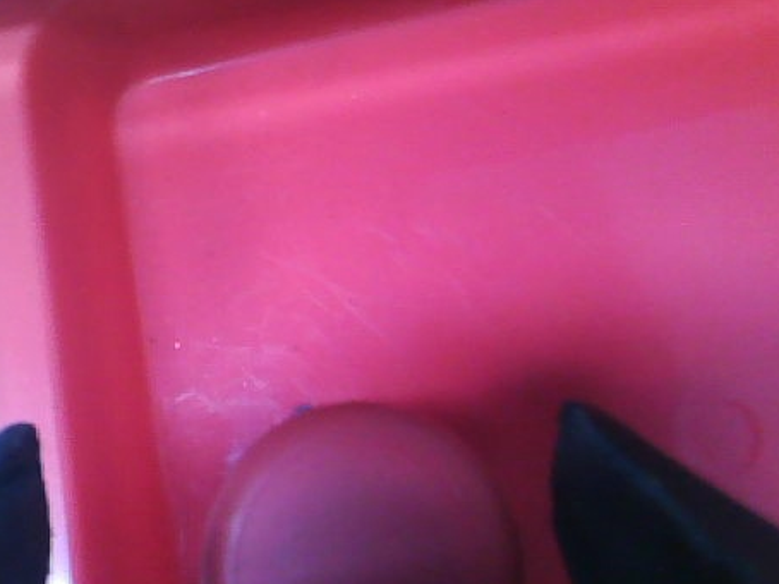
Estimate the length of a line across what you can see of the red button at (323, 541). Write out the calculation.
Physical size ≈ 3.7 cm
Edge pixels: (206, 541), (519, 541)
Size in pixels = 519 − 206 = 313 px
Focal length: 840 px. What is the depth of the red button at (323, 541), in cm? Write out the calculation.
Depth = focal length × physical size ÷ size in pixels = 840 × 3.7 ÷ 313 = 9.9 cm
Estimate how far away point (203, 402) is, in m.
0.180
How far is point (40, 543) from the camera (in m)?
0.107
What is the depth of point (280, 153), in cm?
19.5
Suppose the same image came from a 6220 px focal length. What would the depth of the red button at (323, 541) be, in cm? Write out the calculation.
Depth = focal length × physical size ÷ size in pixels = 6220 × 3.7 ÷ 313 = 73.5 cm
